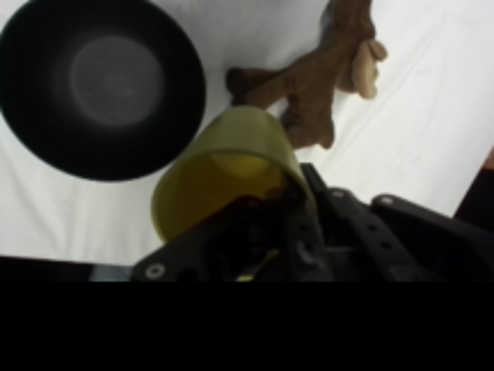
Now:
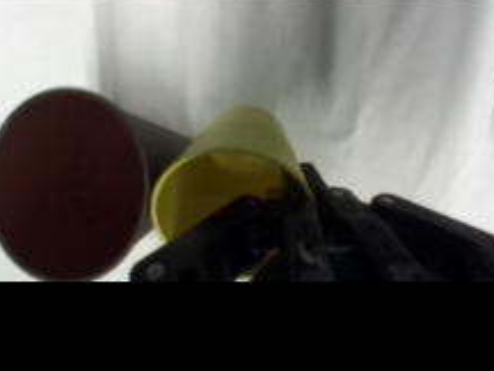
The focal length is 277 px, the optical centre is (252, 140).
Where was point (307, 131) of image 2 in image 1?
out of view
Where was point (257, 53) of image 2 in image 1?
out of view
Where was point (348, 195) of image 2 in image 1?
on the gripper
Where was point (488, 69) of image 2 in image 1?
out of view
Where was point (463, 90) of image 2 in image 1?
out of view
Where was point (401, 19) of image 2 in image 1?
out of view
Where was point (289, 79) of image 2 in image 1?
out of view
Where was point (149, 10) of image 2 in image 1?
out of view
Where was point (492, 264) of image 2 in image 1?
on the gripper
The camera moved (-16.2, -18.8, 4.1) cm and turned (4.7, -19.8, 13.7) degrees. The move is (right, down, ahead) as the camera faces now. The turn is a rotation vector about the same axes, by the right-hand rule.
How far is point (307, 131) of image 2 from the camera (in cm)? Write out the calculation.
In image 1: out of view, so can't triangulate
Depth by eye ≈ 25.5 cm
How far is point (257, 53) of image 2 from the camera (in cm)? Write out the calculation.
In image 1: out of view, so can't triangulate
Depth by eye ≈ 24.1 cm
